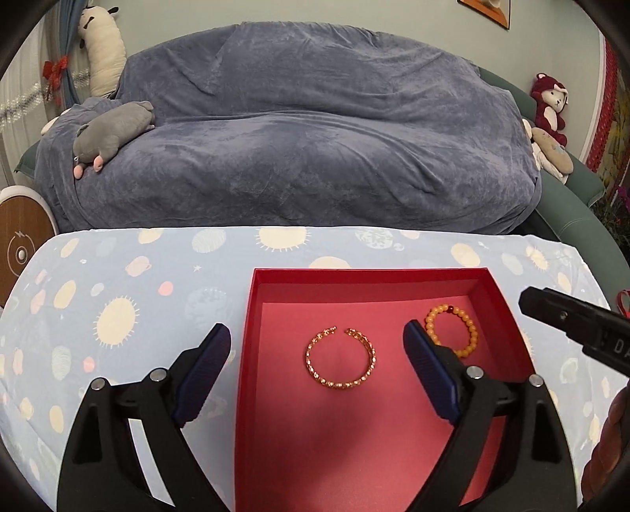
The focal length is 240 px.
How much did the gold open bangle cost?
Can't tell from the photo
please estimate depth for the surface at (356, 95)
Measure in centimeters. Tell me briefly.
Depth: 85.6 centimeters.
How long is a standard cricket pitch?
A cricket pitch is 22 yards long, or about 20 metres.
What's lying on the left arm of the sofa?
A grey plush toy
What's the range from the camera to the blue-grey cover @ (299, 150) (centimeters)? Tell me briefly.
65.4 centimeters or so.
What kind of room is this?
It looks like a living room, with a covered sofa behind a table.
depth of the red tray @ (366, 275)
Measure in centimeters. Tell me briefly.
Roughly 20.8 centimeters.
